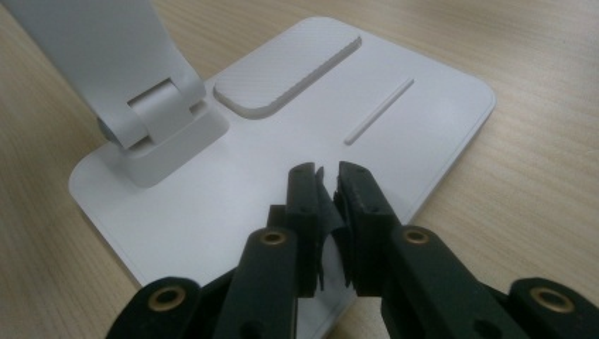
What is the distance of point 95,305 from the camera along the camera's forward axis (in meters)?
0.112

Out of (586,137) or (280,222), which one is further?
(586,137)

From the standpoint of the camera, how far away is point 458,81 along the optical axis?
0.155 m

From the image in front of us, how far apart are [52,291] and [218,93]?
0.348ft

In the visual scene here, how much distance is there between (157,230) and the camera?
11.2cm

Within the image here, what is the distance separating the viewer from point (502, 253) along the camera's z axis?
11.5 cm

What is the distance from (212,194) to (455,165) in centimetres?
10.8

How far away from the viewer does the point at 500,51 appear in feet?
0.634

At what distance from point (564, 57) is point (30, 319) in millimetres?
296

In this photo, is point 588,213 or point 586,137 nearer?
point 588,213

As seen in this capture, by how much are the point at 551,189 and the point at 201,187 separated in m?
0.147

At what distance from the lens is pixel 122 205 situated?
119 millimetres

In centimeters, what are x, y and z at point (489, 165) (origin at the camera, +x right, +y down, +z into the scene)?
(8.7, -0.2, 13.9)

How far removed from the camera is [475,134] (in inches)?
5.40

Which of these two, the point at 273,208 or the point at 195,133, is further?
the point at 195,133

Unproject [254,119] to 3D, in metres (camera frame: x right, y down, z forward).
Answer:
(-0.020, -0.023, 0.143)

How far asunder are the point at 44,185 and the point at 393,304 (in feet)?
0.549

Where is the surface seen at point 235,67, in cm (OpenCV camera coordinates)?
(-3.4, -5.5, 16.4)

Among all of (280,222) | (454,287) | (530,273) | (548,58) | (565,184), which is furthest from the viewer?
(548,58)

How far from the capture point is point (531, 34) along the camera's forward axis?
0.666 feet

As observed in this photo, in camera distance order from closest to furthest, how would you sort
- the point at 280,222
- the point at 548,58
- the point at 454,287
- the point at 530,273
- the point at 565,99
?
the point at 454,287
the point at 280,222
the point at 530,273
the point at 565,99
the point at 548,58

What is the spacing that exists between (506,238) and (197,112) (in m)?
0.132

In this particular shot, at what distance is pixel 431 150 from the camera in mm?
129
